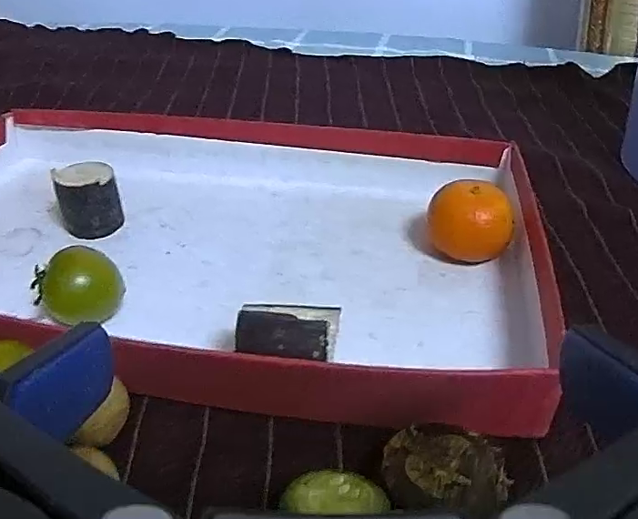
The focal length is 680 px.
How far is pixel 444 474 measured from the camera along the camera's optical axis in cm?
18.8

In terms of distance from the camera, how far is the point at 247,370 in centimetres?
21.8

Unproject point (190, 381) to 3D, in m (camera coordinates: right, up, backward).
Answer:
(-0.044, -0.042, -0.228)

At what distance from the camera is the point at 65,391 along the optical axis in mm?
107

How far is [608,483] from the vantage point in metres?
0.064

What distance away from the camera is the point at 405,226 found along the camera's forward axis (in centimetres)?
34.6

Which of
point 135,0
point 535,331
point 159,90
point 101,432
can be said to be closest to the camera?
point 101,432

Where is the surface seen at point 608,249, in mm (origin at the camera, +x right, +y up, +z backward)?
(148, 2, -326)

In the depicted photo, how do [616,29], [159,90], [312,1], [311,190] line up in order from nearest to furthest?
[311,190] < [159,90] < [616,29] < [312,1]

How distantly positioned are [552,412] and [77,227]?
9.47 inches

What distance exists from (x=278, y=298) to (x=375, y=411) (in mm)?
87

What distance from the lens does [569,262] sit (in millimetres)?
319

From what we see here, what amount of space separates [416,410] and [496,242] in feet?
0.365

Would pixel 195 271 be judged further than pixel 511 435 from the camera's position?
Yes

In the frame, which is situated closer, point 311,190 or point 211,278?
point 211,278

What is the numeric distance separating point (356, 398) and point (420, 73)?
1.336 feet

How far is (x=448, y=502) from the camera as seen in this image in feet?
0.592

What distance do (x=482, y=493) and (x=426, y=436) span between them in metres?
0.027

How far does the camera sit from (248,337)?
0.227 m

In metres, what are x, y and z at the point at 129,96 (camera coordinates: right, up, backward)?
(-0.153, 0.128, -0.517)

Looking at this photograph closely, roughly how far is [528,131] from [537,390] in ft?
0.982

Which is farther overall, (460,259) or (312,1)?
(312,1)

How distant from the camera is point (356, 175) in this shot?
377mm
